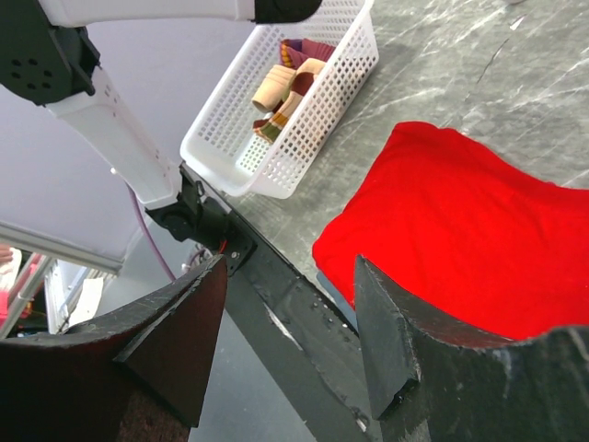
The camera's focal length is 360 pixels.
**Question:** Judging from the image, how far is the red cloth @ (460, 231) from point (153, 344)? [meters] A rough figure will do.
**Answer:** around 0.33 m

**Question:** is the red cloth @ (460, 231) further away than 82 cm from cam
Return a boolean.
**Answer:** false

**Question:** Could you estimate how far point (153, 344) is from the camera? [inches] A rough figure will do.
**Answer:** around 3 in

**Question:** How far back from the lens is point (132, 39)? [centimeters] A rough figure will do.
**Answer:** around 70 cm

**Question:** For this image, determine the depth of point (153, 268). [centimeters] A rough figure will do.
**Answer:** around 76 cm

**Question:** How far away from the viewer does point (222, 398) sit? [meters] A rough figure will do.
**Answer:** around 0.51 m

